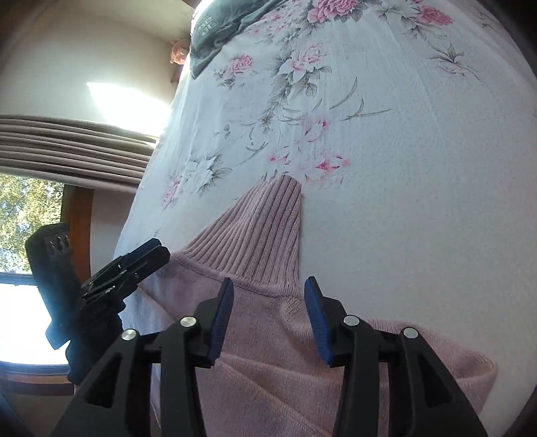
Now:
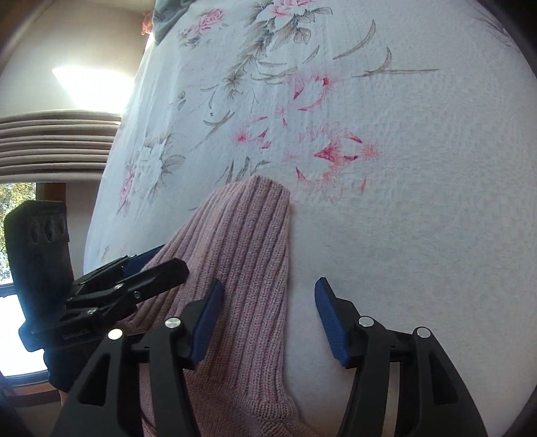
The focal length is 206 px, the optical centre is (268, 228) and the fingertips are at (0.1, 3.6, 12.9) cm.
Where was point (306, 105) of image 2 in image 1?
[312, 138]
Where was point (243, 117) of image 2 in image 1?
[273, 146]
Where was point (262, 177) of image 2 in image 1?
[286, 175]
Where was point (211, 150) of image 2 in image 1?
[252, 165]
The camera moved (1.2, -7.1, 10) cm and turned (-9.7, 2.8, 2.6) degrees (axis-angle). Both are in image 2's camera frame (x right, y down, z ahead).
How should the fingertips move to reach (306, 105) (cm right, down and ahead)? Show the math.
In image 1: (312, 138)
Lens distortion: too large to triangulate
Depth ≈ 15.0 cm
Right of the camera ≈ 3.2 cm
Down from the camera ≈ -10.4 cm
From the fingertips = (right, down, depth) - fingertips = (3.2, -10.4, 15.0) - (0.1, 3.6, 12.9) = (3.1, -14.0, 2.1) cm
Is that point where the fingertips would close? no
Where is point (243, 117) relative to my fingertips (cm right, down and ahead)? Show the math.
In image 1: (273, 146)
Lens distortion: too large to triangulate
Depth ≈ 19.6 cm
Right of the camera ≈ -2.7 cm
Down from the camera ≈ -11.8 cm
From the fingertips = (right, down, depth) - fingertips = (-2.7, -11.8, 19.6) - (0.1, 3.6, 12.9) = (-2.8, -15.4, 6.7) cm
Is that point where the fingertips would close? no
